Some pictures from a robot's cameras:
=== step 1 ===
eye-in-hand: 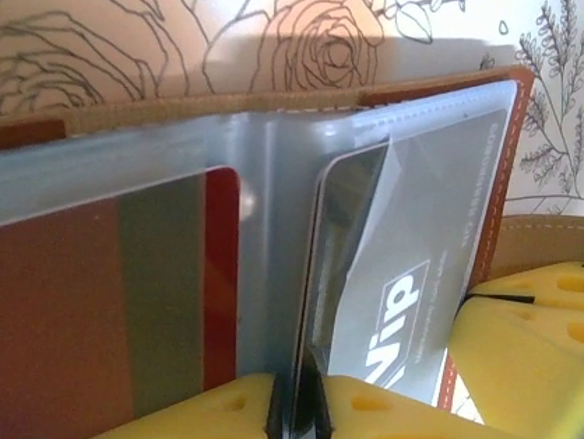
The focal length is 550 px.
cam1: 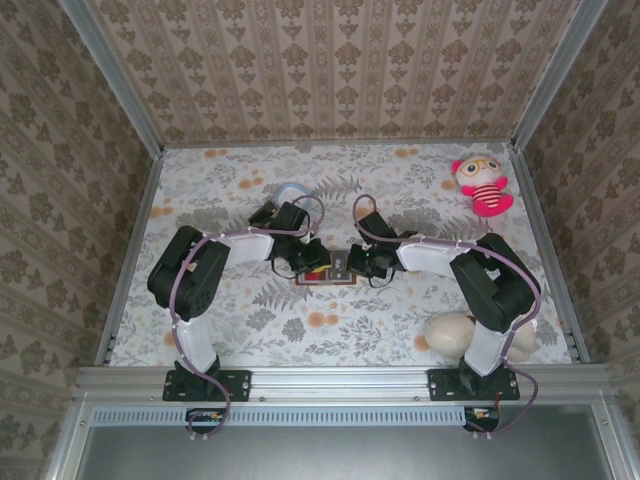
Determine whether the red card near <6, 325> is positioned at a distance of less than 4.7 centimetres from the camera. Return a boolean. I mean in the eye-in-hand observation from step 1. False
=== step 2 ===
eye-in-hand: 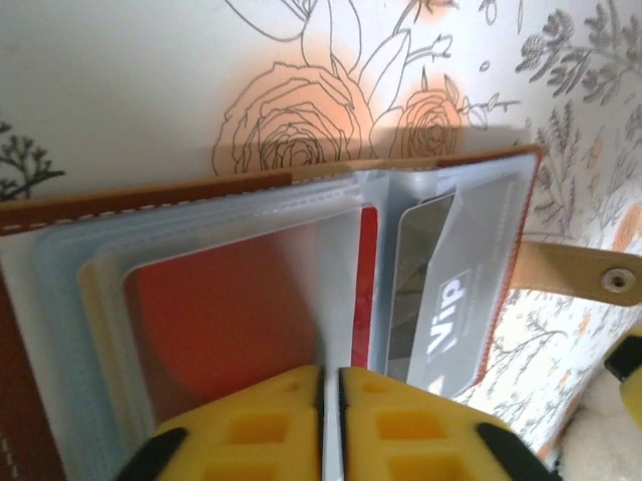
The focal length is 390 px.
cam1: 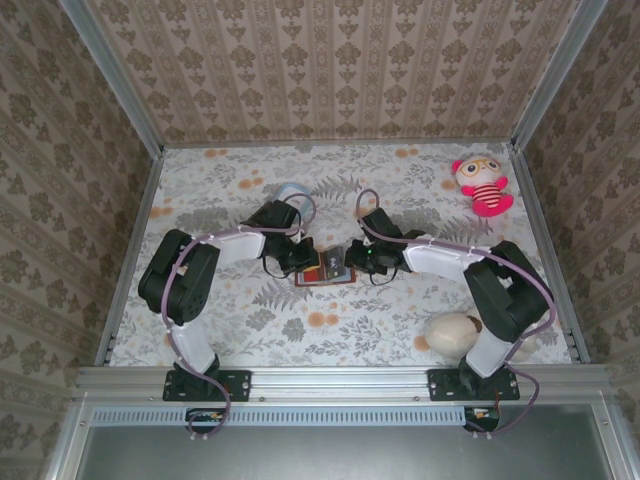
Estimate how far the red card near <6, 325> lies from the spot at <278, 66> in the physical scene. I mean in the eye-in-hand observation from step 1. 4.9 centimetres
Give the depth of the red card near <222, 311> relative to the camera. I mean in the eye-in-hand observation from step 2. 7.0 centimetres or so.
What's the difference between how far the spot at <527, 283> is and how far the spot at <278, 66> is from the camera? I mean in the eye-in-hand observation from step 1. 5.9 centimetres, approximately.
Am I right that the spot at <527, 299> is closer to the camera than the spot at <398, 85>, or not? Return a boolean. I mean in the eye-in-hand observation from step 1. False
